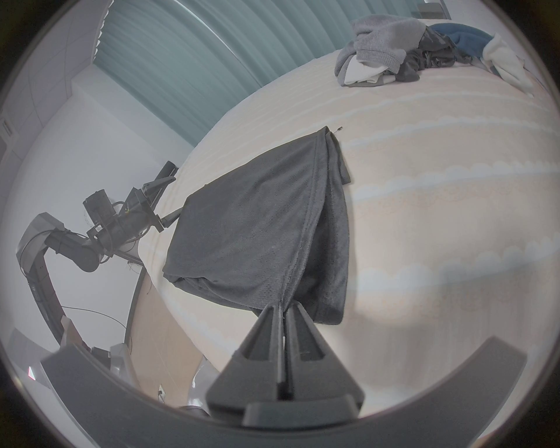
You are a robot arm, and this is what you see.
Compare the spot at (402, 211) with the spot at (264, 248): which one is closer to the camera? The nearer to the camera, of the spot at (402, 211) and the spot at (264, 248), is the spot at (402, 211).
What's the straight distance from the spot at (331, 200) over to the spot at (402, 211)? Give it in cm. A string stretched from the spot at (331, 200) to the spot at (402, 211) would measure 5.9 cm.
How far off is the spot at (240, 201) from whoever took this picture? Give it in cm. Seen from the camera, the spot at (240, 201) lies at a depth of 18.3 cm.
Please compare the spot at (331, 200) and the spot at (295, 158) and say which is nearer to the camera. Between the spot at (331, 200) and the spot at (295, 158), the one closer to the camera is the spot at (331, 200).
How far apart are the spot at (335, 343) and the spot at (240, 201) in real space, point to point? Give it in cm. In the real scene, the spot at (335, 343) and the spot at (240, 201) are separated by 17.1 cm, point to point.
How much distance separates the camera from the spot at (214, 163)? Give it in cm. From where the picture was taken, the spot at (214, 163) is about 42.5 cm away.
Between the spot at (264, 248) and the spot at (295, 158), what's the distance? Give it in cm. As the crow flies, the spot at (264, 248) to the spot at (295, 158) is 10.7 cm.
